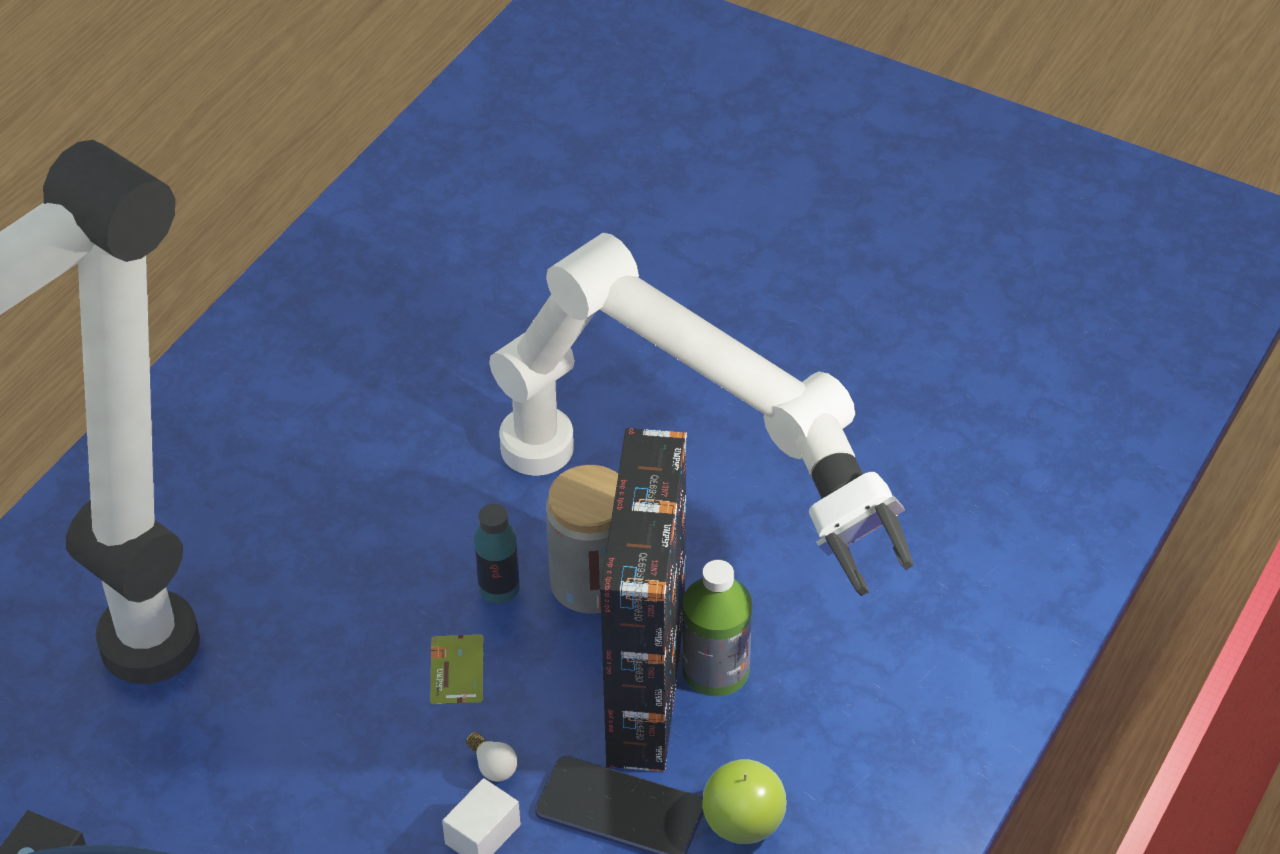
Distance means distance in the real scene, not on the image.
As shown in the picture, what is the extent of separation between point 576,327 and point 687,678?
376mm

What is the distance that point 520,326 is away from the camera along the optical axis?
2802 millimetres

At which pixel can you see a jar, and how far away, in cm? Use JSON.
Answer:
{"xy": [579, 534], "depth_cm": 242.1}

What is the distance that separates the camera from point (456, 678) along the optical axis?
8.077 feet

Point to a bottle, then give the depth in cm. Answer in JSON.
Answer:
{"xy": [496, 555], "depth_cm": 246.9}

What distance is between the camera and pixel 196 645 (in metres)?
2.478

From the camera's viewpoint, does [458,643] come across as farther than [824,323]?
No

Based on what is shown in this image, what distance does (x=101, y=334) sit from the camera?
7.105 feet

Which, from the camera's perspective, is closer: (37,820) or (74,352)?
(37,820)

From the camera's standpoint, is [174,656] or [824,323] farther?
[824,323]

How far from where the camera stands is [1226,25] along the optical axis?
4.301 m

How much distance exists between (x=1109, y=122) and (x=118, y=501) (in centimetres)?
232.8

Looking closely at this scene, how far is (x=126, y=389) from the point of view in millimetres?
2210

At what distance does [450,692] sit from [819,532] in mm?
430

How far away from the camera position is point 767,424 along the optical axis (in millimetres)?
2399

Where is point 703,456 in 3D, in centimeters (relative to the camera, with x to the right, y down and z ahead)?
(7.1, 3.3, 266.4)

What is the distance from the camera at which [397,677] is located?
2464 millimetres

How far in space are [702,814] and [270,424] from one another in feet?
2.318

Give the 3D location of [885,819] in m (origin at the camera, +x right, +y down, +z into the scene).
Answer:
(0.240, 0.384, 2.345)
